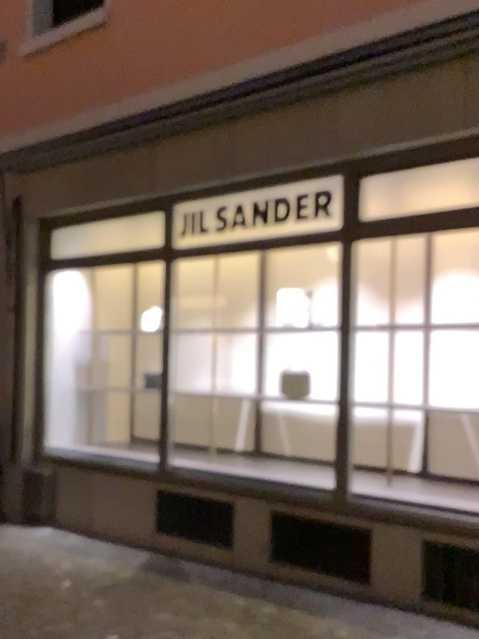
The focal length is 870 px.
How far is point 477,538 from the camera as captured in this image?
14.2 feet

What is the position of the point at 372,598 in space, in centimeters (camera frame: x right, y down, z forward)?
(71, 150, 464)

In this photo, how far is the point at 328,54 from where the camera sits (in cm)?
485

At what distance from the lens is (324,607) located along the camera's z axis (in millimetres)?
4483

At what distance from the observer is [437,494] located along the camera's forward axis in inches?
193

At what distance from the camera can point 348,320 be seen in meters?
5.00

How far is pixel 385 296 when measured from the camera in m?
4.99

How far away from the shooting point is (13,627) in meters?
4.13

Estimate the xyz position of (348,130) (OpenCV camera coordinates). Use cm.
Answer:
(60, -104, 488)

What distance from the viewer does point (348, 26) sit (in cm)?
486

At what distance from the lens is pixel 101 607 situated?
4.46m
